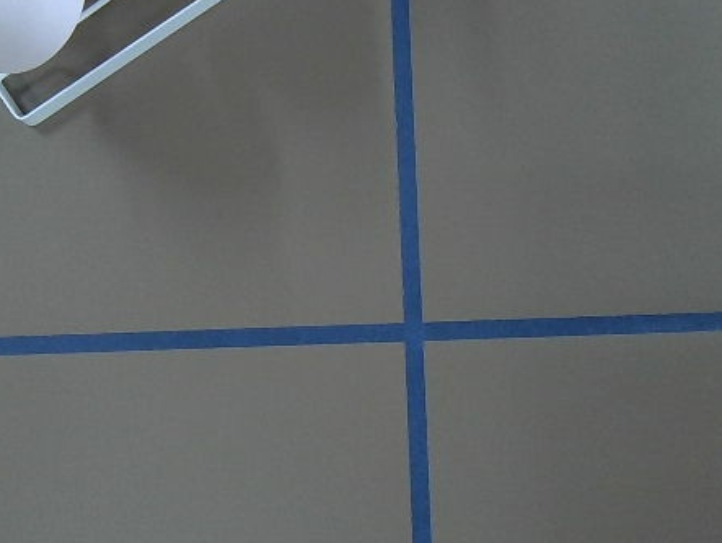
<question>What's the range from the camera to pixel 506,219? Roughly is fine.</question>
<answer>Somewhere near 40 centimeters.</answer>
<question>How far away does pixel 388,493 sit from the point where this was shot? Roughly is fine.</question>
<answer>Roughly 40 centimeters from the viewpoint.</answer>
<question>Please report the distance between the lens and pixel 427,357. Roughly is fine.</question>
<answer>Maybe 40 centimeters.</answer>
